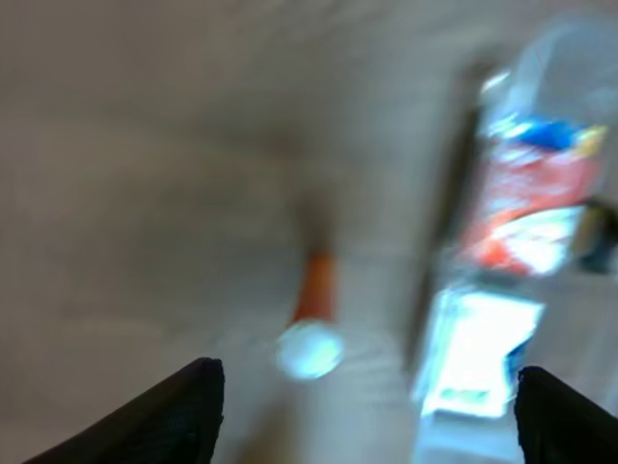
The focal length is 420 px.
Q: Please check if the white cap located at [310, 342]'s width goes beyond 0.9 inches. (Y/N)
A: Y
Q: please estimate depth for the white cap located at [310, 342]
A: 8.8 inches
